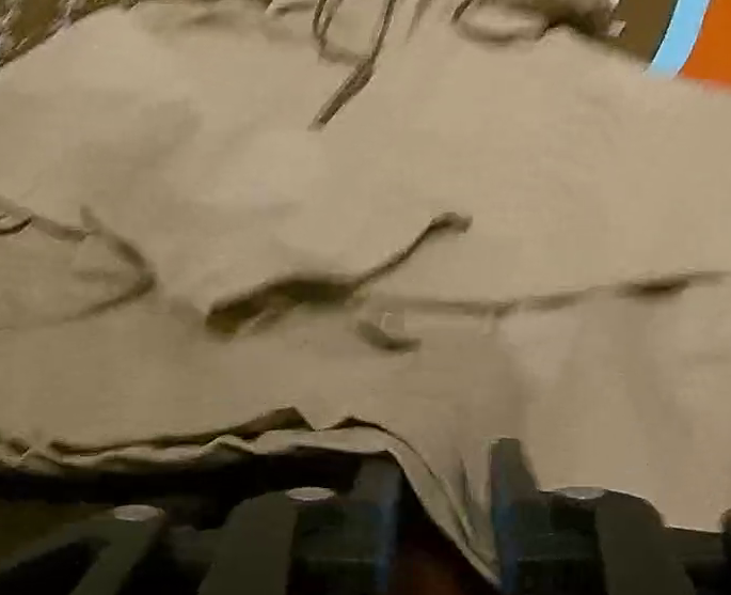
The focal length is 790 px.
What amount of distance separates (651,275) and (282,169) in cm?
21.5

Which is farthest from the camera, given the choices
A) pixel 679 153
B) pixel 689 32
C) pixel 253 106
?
pixel 689 32

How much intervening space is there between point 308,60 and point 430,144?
0.176 meters

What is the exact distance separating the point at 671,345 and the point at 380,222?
150 mm

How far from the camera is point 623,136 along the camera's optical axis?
445 millimetres

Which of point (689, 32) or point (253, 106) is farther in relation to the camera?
point (689, 32)

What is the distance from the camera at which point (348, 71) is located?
0.565 metres

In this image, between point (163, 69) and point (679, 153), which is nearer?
point (679, 153)

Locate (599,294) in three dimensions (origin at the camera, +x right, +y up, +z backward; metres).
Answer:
(0.098, 0.001, -0.327)

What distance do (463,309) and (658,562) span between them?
0.833 ft

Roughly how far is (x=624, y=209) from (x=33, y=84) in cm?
43.8

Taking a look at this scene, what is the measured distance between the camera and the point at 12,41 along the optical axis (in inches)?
26.74

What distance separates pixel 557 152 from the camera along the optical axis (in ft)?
1.424

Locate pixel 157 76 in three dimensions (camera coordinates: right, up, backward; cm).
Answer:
(-15.9, 16.4, -57.2)

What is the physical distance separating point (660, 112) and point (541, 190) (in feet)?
0.410

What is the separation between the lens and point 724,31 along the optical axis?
62.5cm

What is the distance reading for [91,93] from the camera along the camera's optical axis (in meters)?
0.545

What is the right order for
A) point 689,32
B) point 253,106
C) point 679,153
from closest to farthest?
point 679,153
point 253,106
point 689,32

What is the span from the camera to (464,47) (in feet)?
1.865

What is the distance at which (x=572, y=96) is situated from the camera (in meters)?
0.490

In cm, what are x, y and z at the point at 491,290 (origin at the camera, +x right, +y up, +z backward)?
(5.3, 0.3, -33.4)

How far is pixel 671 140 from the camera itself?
43.7cm
